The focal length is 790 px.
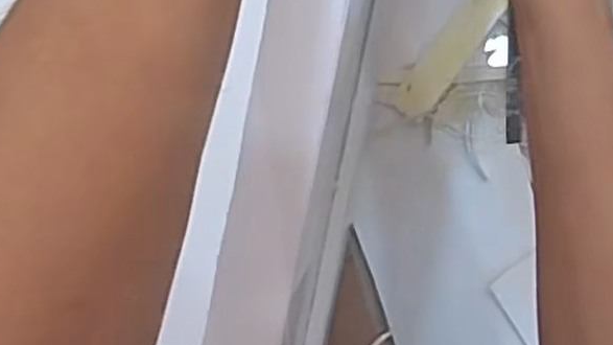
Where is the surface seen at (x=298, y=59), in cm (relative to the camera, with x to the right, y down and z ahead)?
(-0.2, -4.2, 30.1)

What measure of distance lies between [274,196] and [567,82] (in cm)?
12.0

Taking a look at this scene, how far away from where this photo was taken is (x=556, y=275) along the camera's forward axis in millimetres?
323

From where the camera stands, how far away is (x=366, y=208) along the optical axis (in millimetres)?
552

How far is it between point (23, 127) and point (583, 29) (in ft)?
0.635

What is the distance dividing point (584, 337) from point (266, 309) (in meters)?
0.129

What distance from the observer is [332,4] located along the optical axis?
29.9 cm

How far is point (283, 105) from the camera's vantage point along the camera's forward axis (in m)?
0.303

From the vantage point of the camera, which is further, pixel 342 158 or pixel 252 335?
pixel 342 158

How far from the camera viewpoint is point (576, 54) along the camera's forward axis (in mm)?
286

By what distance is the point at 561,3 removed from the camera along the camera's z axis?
283mm

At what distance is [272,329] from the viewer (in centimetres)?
30.6

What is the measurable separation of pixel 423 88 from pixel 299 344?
189 mm

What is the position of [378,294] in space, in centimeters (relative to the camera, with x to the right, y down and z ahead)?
(5.3, 8.7, 56.2)

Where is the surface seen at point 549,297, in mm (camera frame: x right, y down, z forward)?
(105, 54, 328)

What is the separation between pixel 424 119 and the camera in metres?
0.538

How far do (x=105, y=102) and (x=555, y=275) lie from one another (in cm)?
20.6

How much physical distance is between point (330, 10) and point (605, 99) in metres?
0.109

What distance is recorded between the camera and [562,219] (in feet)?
1.026
